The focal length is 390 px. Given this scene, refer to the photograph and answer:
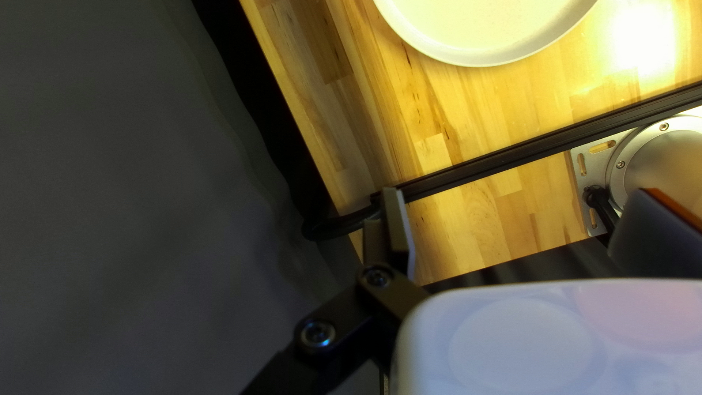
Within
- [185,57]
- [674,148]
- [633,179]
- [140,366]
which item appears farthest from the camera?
[185,57]

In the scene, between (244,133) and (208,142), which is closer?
(208,142)

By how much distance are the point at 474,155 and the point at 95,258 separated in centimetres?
39.6

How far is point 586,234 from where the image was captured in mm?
497

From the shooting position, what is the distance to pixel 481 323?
71 millimetres

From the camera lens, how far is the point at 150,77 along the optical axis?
16.76 inches

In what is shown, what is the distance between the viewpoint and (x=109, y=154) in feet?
1.166

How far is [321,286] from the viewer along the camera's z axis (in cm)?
60.0

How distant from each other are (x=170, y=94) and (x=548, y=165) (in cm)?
44.8

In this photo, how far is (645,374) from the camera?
61 mm

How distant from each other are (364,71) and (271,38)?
0.106m

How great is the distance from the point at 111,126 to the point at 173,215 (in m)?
0.100

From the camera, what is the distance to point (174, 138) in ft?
1.418

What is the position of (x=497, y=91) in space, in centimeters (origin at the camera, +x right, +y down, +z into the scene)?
(16.2, -12.5, 43.0)

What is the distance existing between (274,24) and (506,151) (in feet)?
0.976

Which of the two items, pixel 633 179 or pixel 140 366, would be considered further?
pixel 633 179

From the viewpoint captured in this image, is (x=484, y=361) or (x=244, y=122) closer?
(x=484, y=361)

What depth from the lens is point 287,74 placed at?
0.435 metres

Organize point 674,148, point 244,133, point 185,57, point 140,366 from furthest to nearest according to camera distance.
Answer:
point 244,133 → point 185,57 → point 674,148 → point 140,366

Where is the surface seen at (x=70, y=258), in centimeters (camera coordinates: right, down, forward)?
(-21.6, 4.1, 29.9)

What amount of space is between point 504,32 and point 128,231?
1.361ft

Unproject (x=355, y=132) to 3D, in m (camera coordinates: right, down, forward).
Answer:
(0.005, -0.085, 0.458)

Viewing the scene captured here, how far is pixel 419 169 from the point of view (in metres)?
0.473
